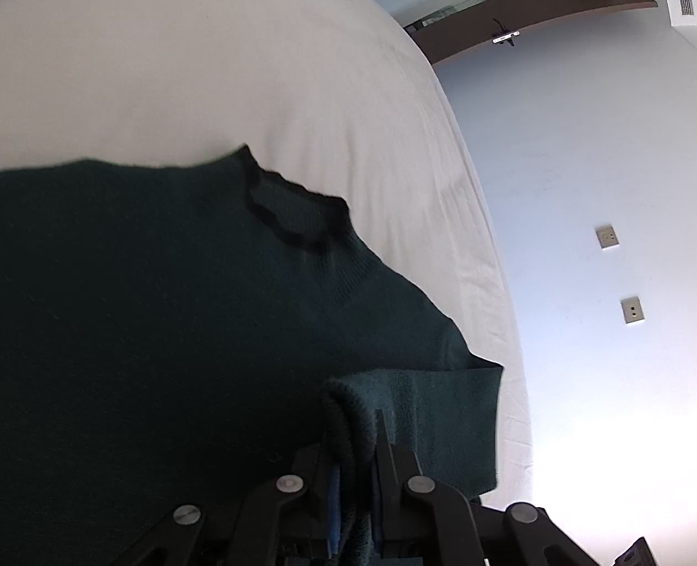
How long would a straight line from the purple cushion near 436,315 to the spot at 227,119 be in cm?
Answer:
Purple cushion not found
Locate a white bed and estimate the distance from the camera (cm).
Answer:
188,71, 18.3cm
What depth does the camera see the spot at 525,242 at in cm?
Answer:
136.9cm
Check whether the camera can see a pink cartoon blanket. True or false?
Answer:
False
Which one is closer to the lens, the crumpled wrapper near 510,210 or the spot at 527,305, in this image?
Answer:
No crumpled wrapper in this image
